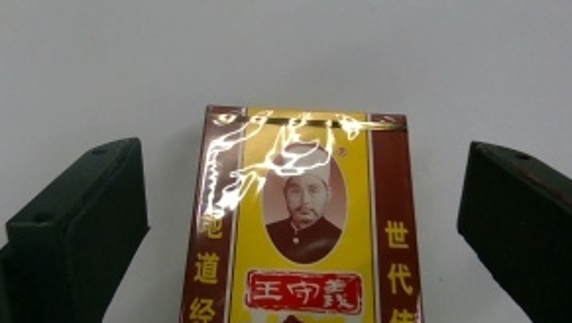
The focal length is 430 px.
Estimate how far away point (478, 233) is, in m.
0.091
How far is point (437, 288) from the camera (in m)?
0.127
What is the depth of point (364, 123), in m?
0.124
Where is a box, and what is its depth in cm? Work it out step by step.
Position in the image: (299, 306)
Edge pixels: (189, 241), (415, 241)
Apparent span = 415 − 189 = 226 px
Real span ≈ 5.8 cm
Depth = focal length × real span / apparent span = 430 × 5.8 / 226 = 11.0 cm
